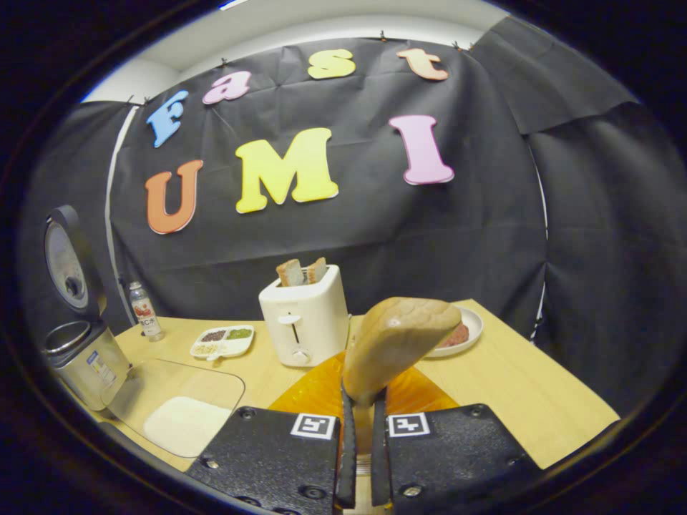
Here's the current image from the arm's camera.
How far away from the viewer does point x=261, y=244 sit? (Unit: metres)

Approx. 0.714 m.

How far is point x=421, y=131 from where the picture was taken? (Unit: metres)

Approx. 0.622 m.

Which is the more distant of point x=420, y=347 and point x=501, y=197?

Point x=501, y=197.

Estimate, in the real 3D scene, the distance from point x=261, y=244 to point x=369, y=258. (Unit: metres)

Approx. 0.349 m.

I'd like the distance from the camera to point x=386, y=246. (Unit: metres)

Approx. 0.677 m.

